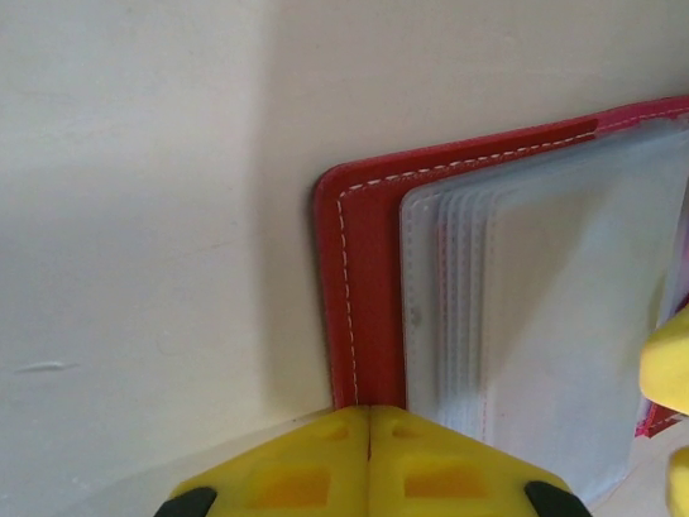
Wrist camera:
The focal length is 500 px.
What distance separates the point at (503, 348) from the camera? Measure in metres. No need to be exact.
0.09
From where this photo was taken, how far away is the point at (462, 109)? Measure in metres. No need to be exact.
0.08
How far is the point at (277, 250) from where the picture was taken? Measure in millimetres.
74
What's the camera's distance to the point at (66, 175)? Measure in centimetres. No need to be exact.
6
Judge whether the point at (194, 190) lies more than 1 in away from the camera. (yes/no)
yes
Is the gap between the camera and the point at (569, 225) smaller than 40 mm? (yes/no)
no
